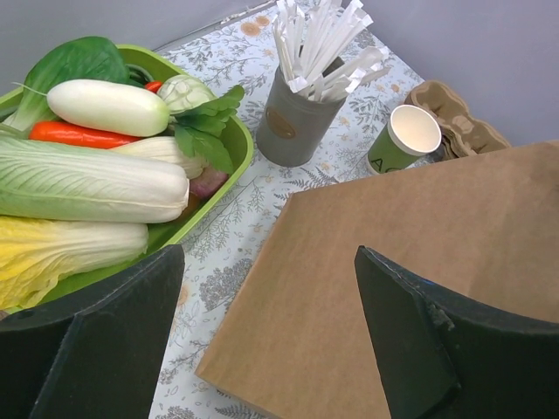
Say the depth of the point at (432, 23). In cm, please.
Along the camera's viewing axis, the point at (432, 23) is 71.3 centimeters out.
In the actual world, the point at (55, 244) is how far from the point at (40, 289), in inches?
The point at (40, 289) lies at a distance from the point at (55, 244) of about 2.1 inches.
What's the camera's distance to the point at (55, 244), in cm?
The distance between the lens and the point at (55, 244) is 34.6 centimeters.
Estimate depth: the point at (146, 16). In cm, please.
Relative to the camera, the point at (146, 16) sits at a depth of 55.7 centimeters.
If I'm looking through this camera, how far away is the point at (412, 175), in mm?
The point at (412, 175) lies at roughly 328 millimeters from the camera.
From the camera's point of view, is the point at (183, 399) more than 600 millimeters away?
no
